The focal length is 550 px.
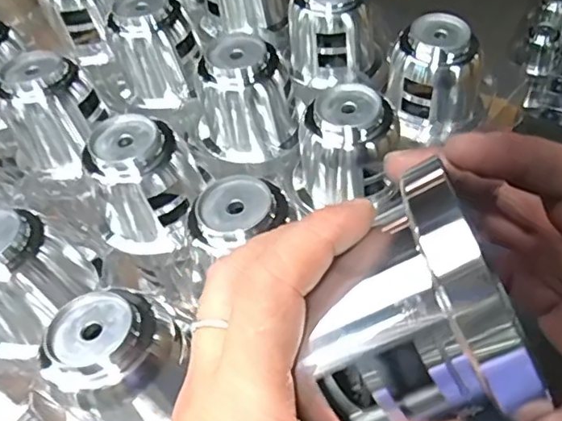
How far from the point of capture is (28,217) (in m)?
0.372

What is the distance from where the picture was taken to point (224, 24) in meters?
0.569

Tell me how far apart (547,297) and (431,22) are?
28.5cm

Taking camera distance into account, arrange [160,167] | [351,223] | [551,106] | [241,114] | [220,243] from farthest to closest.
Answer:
1. [551,106]
2. [241,114]
3. [160,167]
4. [220,243]
5. [351,223]

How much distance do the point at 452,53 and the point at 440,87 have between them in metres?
0.026

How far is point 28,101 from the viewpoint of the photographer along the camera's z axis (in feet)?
1.489

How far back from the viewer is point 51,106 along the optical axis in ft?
1.510

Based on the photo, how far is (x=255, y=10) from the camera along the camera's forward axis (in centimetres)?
56.3

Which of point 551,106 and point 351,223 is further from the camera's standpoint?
point 551,106

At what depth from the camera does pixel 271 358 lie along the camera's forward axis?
0.477ft

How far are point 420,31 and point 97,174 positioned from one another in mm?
253

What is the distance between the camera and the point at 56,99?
1.510 ft

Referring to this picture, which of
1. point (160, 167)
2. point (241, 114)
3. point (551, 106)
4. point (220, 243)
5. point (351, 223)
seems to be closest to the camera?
point (351, 223)

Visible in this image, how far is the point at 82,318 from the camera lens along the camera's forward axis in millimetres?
301

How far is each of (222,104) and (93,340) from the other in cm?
20.8

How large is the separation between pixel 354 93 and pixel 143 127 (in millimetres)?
144

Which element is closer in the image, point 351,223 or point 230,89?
point 351,223

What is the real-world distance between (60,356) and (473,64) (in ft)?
1.136

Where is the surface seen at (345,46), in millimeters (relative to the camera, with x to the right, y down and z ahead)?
(58, -139, 485)

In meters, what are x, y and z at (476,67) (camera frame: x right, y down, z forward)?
(0.155, -0.112, 0.425)

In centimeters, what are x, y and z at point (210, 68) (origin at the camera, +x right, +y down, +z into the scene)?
(-4.7, -10.2, 42.6)

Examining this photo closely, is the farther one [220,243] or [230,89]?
[230,89]

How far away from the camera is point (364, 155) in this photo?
376 mm
